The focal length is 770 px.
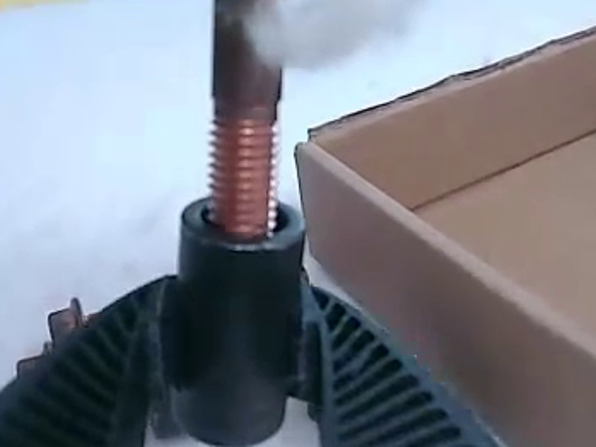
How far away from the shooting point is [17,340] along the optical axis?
0.224 metres

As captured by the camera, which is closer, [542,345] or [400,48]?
[542,345]

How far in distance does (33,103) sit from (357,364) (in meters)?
0.304

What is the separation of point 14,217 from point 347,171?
5.47 inches

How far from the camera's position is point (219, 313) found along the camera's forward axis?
11.8 cm

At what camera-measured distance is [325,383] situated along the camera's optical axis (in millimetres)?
106

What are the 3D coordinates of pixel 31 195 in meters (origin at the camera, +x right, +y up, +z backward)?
(-0.103, 0.011, -0.295)

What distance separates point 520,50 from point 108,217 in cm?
22.3

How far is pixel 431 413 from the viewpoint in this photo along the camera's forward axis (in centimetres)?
9.8

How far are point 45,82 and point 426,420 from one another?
13.36 inches

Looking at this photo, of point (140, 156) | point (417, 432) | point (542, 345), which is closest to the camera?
point (417, 432)

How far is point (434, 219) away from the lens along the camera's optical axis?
255mm

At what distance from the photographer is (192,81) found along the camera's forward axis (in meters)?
0.378

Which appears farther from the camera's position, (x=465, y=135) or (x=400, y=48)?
(x=400, y=48)

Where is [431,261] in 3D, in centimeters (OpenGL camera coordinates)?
(3.2, -0.9, -18.5)

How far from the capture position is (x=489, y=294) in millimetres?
170

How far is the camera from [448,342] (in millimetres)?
190

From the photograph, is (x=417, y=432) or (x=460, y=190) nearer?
(x=417, y=432)

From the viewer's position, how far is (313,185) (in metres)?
0.224

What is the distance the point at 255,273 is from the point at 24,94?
303 millimetres

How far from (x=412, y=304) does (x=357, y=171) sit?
5.0 centimetres

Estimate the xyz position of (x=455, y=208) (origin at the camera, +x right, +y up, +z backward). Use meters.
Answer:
(0.052, 0.005, -0.259)

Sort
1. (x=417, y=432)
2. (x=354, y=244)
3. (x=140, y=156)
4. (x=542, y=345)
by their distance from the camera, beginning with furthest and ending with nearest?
(x=140, y=156) → (x=354, y=244) → (x=542, y=345) → (x=417, y=432)
